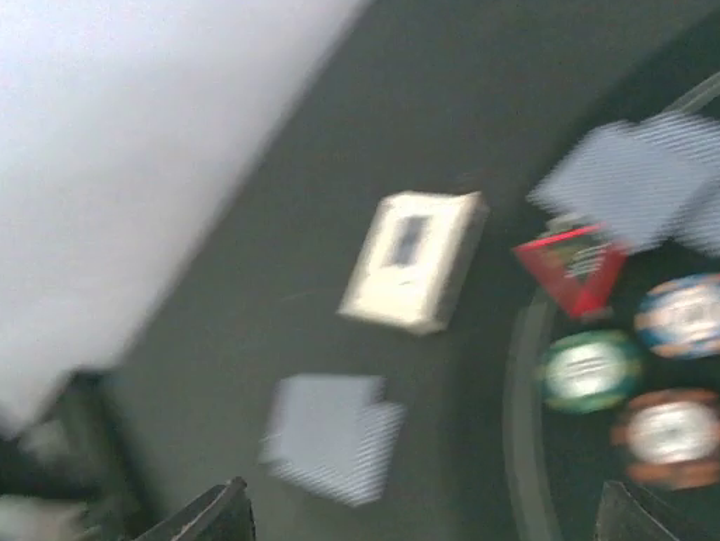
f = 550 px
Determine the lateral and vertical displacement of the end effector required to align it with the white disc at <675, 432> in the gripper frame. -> The in-plane displacement from the gripper axis to the white disc at <675, 432> amounts to 0.112 m right and 0.077 m down.
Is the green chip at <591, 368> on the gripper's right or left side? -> Hmm, right.
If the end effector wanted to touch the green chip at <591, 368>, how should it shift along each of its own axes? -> Move the gripper 0.084 m right, 0.068 m down and 0.164 m forward.
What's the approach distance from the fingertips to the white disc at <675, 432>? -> The white disc at <675, 432>: 0.125 m.
